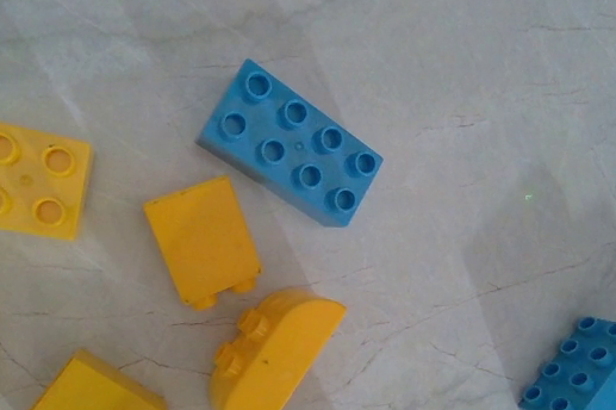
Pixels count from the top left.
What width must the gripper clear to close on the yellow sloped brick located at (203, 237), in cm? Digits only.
3.1
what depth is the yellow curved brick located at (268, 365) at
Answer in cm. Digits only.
15.9
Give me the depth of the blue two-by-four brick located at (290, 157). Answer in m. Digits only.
0.169
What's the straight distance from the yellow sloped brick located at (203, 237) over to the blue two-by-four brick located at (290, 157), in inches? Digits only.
1.7
